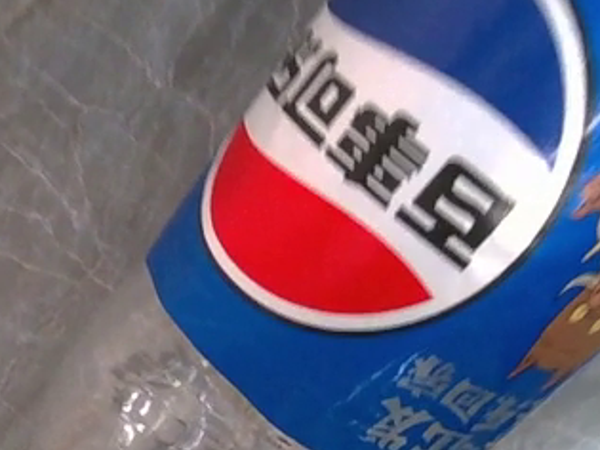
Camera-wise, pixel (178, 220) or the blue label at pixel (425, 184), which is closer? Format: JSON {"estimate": "blue label at pixel (425, 184)"}
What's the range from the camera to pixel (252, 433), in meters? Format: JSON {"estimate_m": 0.105}
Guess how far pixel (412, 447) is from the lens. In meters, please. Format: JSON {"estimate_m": 0.104}
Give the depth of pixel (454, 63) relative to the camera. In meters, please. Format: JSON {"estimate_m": 0.093}
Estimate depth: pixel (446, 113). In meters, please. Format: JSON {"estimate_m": 0.094}
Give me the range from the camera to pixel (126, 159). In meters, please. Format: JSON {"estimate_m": 0.163}
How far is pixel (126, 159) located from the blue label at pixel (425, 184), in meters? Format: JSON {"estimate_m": 0.087}
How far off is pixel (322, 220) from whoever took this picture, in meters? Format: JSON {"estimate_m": 0.098}
